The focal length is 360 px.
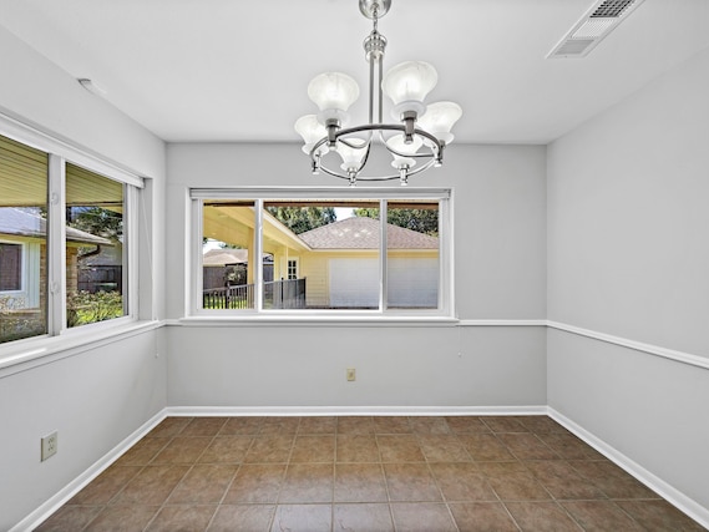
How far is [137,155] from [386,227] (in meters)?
2.07

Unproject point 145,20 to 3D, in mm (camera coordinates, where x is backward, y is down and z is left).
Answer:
(-1591, -1088, 929)

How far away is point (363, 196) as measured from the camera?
324cm

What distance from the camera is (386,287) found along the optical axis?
10.9ft

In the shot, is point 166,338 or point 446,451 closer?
point 446,451

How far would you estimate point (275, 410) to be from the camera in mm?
3101

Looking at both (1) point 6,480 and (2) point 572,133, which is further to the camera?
(2) point 572,133

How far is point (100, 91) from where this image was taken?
2.15 m

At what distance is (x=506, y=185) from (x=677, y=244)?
53.8 inches

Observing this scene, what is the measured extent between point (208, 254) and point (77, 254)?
1.10 m

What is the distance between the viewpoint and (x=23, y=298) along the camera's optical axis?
187cm

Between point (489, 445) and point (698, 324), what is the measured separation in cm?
147

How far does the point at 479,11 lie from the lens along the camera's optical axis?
157cm

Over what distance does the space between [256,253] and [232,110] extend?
1244mm

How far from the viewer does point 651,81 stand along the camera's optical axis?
2.14 m

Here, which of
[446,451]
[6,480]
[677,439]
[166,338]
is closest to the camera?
[6,480]

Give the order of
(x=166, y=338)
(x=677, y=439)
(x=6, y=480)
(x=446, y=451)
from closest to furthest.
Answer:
(x=6, y=480) → (x=677, y=439) → (x=446, y=451) → (x=166, y=338)

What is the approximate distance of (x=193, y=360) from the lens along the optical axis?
3095 mm

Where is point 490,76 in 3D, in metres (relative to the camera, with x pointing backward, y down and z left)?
(-2.10, -1.09, -0.78)

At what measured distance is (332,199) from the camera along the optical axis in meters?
3.25

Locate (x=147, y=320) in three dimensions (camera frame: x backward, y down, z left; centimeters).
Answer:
(-286, 44, 165)

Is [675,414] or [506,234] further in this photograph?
[506,234]

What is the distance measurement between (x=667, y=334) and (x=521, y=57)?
1725 millimetres
